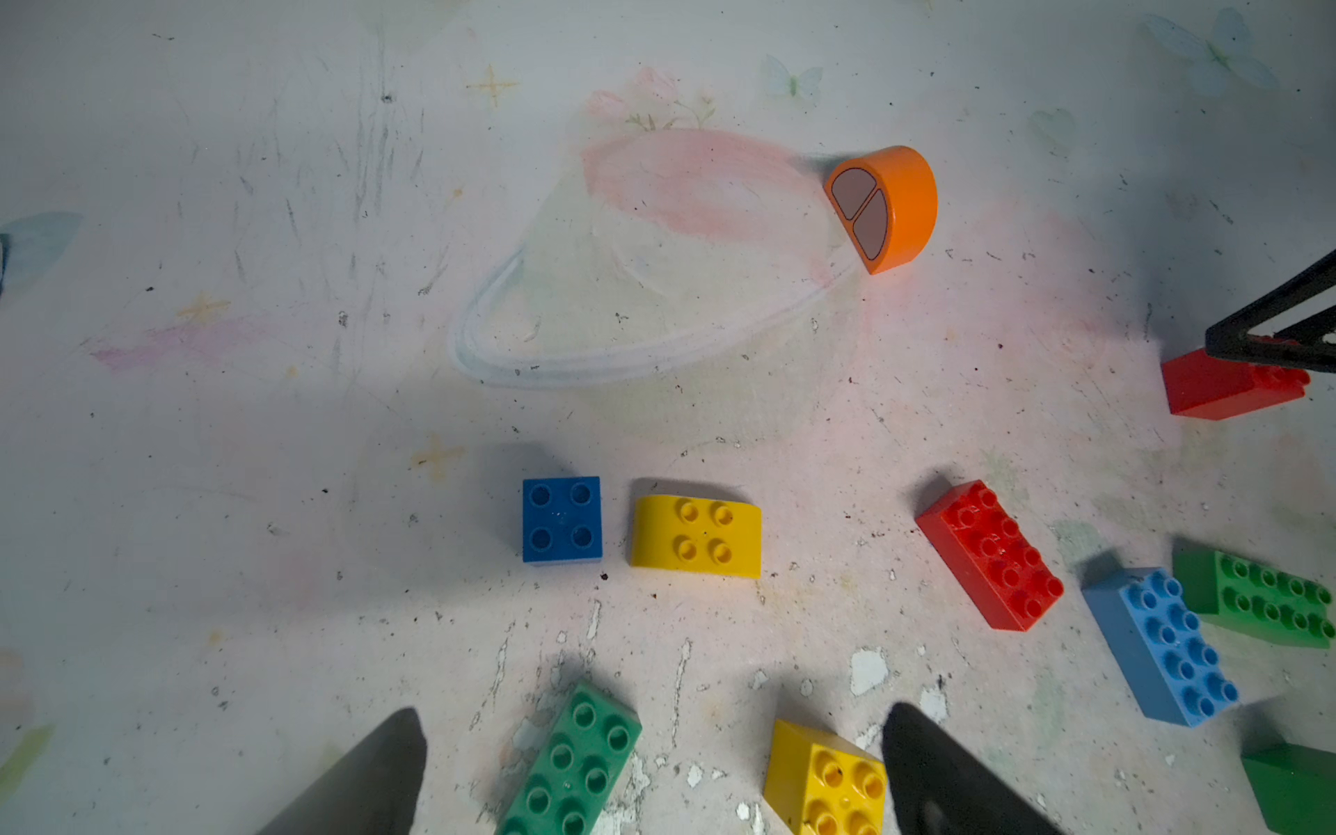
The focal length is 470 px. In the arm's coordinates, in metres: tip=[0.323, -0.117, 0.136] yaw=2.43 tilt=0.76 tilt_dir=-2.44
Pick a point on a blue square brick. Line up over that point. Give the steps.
Blue square brick: at (561, 518)
Spot straight below the gripper: (615, 645)
Error right in the image ≈ -0.026 m
Error up in the image ≈ 0.049 m
Image right, in the arm's axes = (cos(yaw), sin(yaw)) = (cos(2.43), sin(2.43)) = (-0.757, 0.653)
Image up, in the arm's axes = (-sin(yaw), cos(yaw)) = (-0.653, -0.757)
Move = error right × image right + error up × image up = -0.026 × (-0.757, 0.653) + 0.049 × (-0.653, -0.757) = (-0.012, -0.054) m
Goal = tip + move = (0.323, -0.117) + (-0.012, -0.054) = (0.311, -0.171) m
Distance to move = √((-0.012)² + (-0.054)²) = 0.055 m
Lined up to begin with (within 0.02 m)? 0.055 ≥ 0.02, so no
